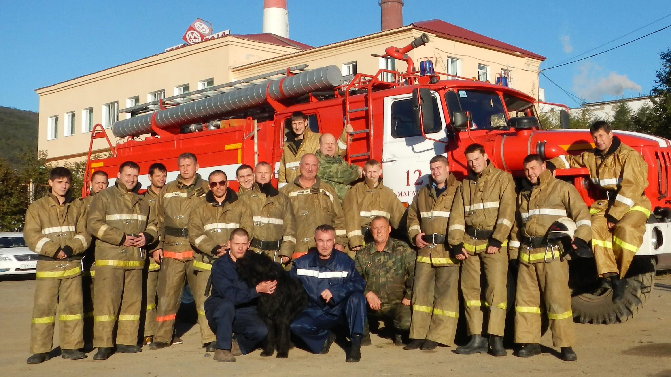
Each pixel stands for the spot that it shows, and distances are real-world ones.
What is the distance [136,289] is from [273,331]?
1596 mm

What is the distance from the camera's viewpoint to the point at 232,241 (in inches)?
256

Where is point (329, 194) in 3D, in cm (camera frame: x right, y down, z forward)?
(-6, 7, 748)

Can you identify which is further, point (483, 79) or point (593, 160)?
point (483, 79)

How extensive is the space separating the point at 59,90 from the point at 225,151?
1096 inches

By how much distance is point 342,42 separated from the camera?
2533 centimetres

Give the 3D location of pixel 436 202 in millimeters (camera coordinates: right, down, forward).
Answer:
(1007, 137, 6887)

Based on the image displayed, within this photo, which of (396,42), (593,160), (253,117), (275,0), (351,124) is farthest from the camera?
(275,0)

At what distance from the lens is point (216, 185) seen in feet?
23.4

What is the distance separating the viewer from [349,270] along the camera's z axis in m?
6.70

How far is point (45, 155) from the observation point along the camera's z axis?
26.1m

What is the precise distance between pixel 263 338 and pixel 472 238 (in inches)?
86.4

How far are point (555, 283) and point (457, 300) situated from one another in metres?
0.99

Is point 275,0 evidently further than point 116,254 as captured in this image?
Yes

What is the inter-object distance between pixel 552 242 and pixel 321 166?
109 inches

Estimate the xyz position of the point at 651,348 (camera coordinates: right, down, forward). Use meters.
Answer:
(2.96, 1.50, 6.45)

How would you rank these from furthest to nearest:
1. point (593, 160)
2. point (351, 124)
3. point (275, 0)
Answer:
point (275, 0)
point (351, 124)
point (593, 160)

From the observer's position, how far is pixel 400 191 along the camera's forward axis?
7.87 meters

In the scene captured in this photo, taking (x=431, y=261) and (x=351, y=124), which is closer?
(x=431, y=261)

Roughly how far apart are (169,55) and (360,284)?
2427 cm

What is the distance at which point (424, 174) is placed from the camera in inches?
303

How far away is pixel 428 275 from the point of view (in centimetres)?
689

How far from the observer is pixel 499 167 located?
7.25m
